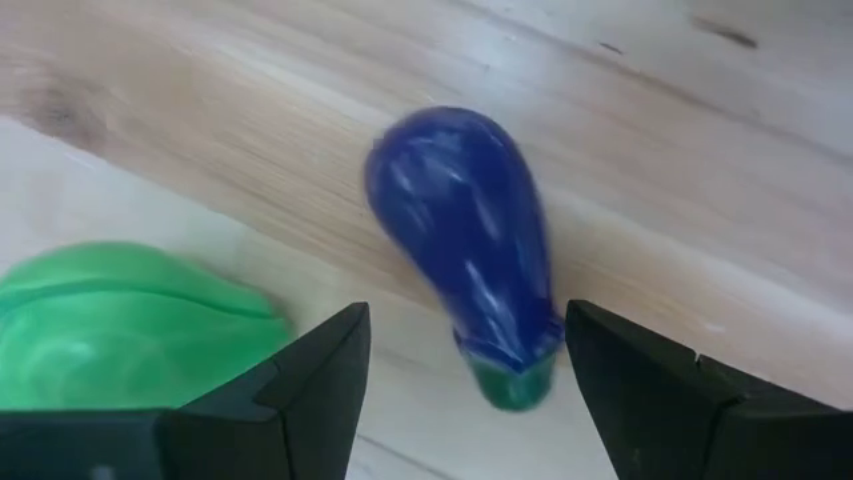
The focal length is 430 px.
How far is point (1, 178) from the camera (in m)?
0.13
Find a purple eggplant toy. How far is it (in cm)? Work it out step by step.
Position in the image: (465, 267)
Opposite edges: (406, 116), (555, 361)
Size in the image = √((555 - 406)² + (361 - 116)²) = 287 px
Real size ≈ 6.2 cm
Distance from the camera = focal length × real size / size in the image = 430 × 6.2 / 287 = 9.3 cm
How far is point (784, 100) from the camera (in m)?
0.10
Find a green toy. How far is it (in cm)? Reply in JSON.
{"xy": [120, 327], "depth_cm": 8.6}
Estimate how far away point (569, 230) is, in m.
0.11
